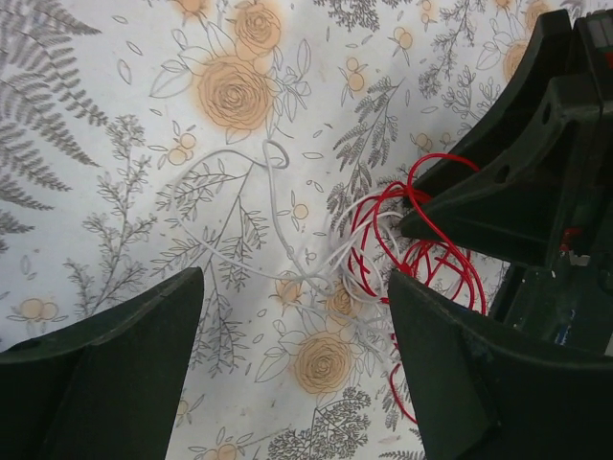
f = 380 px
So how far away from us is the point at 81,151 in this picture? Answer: Looks like 18.8 cm.
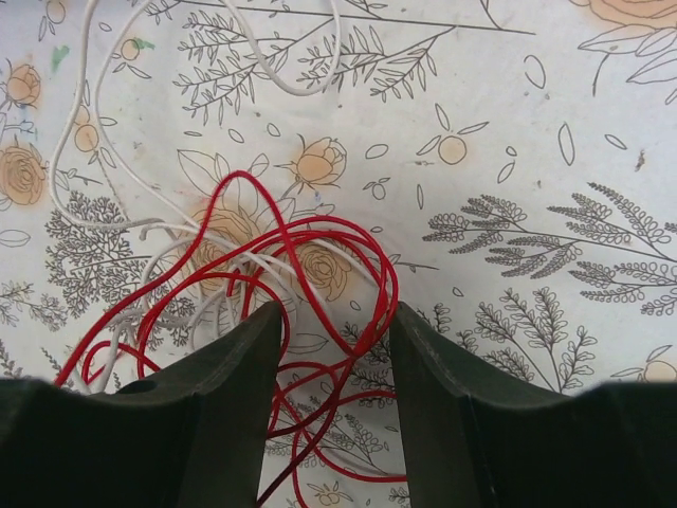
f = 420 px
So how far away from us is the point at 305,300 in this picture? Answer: Looks like 16.1 cm.
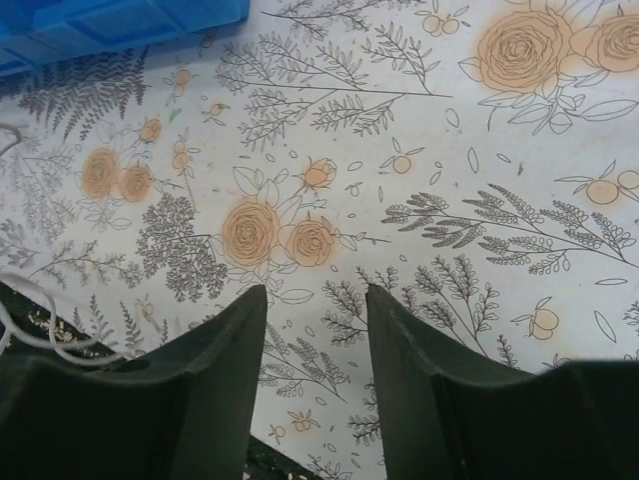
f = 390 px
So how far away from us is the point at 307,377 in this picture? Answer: Looks like 21.2 cm.
